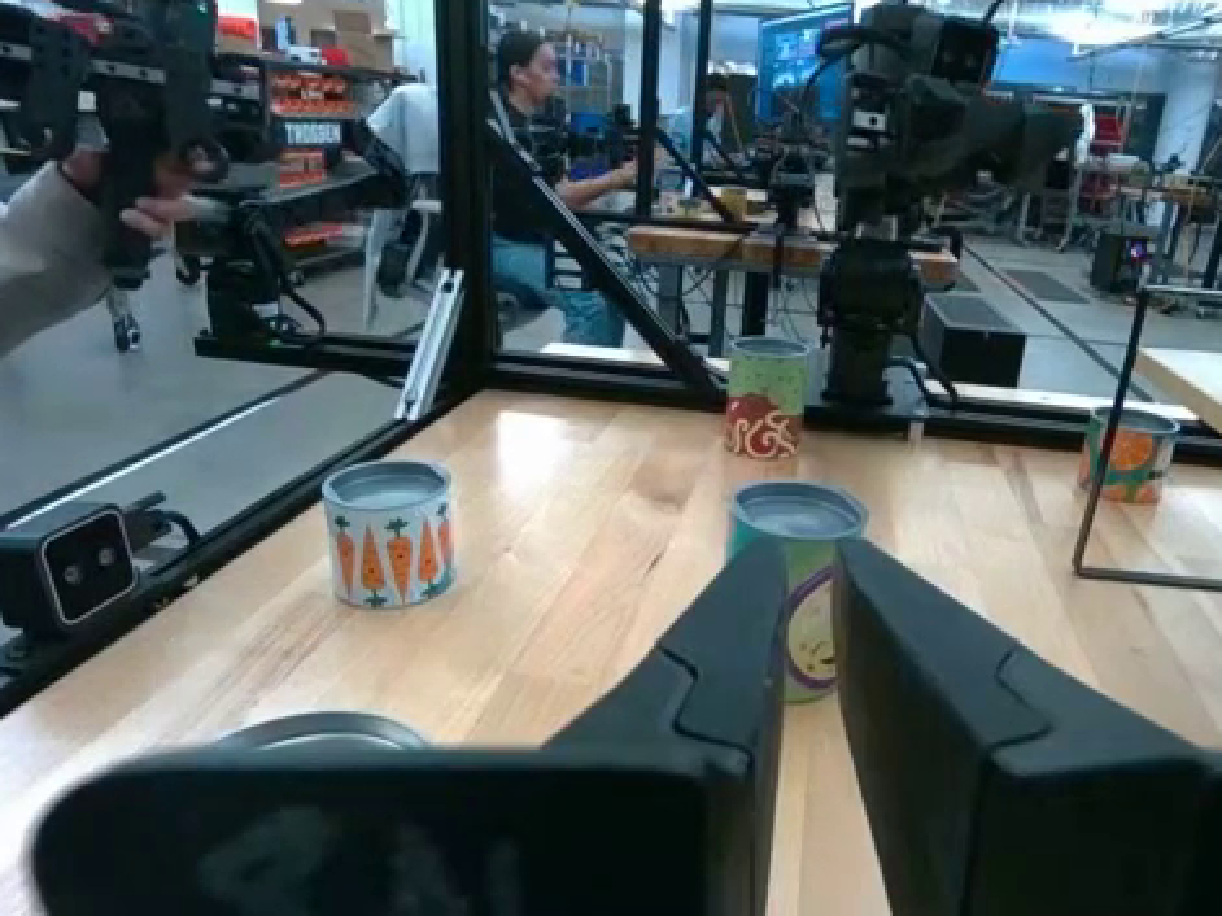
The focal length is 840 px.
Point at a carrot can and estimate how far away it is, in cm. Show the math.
Pixel: (387, 530)
Edges: (384, 464), (396, 606)
Span in the image = sqrt((396 - 384)^2 + (606 - 464)^2) = 143 px
Real span ≈ 7.7 cm
Depth = focal length * real span / span in the image = 840 * 7.7 / 143 = 45.2 cm
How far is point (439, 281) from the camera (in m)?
0.76
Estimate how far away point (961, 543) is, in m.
0.55
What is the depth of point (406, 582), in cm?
43.2
